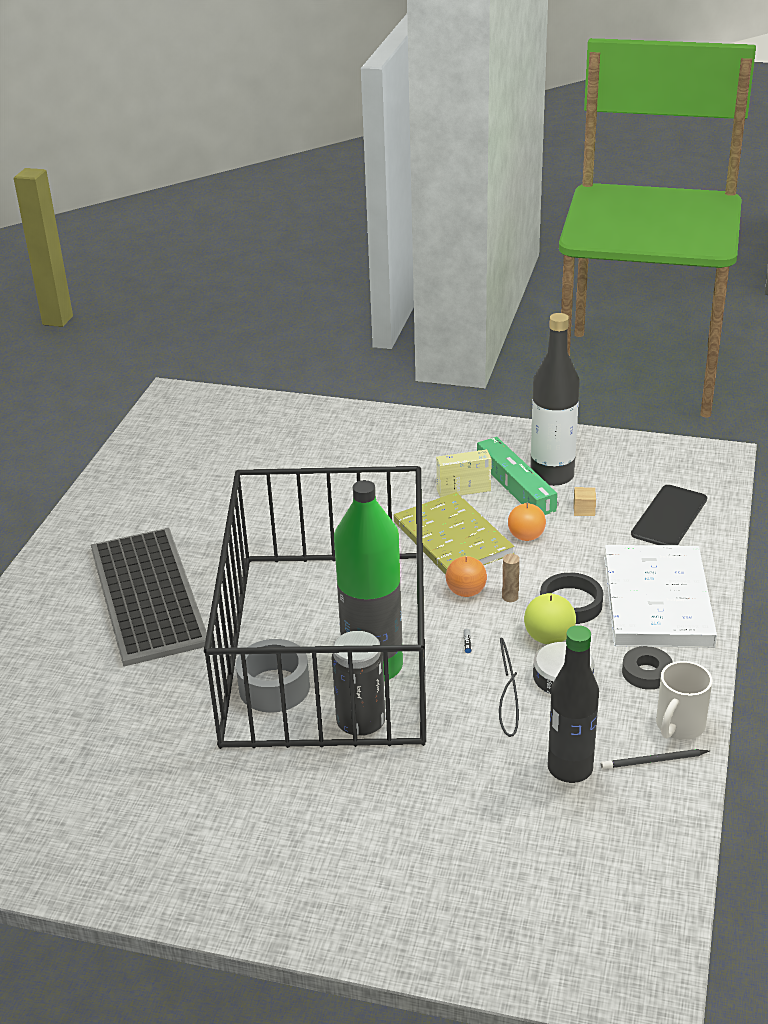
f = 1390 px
Depth comparison of the bottle at (369, 572) and the book at (454, 532): the farther is the book.
A gripper closing on the bottle at (369, 572) needs an opening of about 0.09m.
